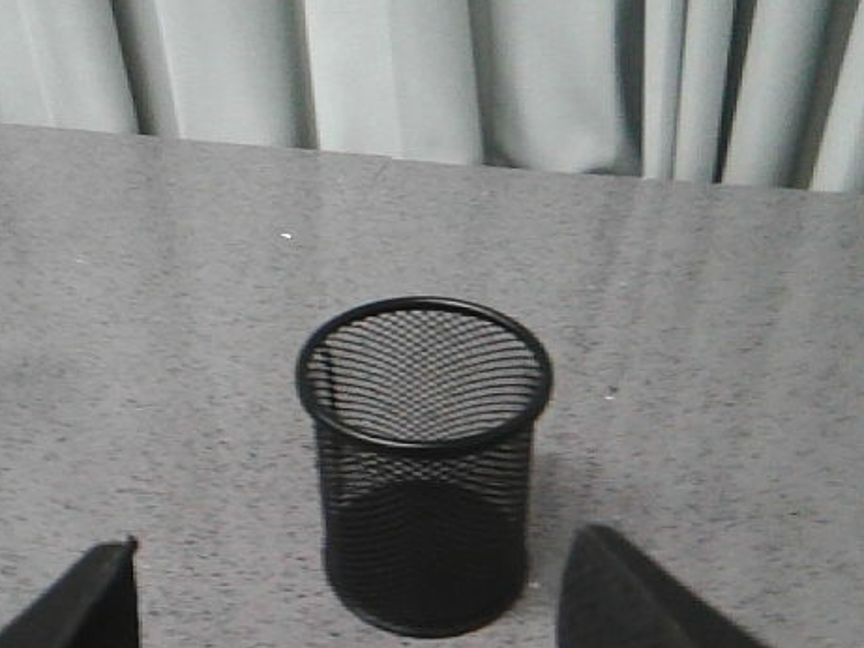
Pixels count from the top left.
Please tell me the depth of the bucket as seen from the camera. Report lengths in centimeters.
Approximately 29.7 centimeters
How wide does the hand have to open to take the bucket? Report lengths in centimeters.
Approximately 7.6 centimeters
What is the true length of the bucket, not its size in pixels? Report lengths in centimeters.
Approximately 12.6 centimeters
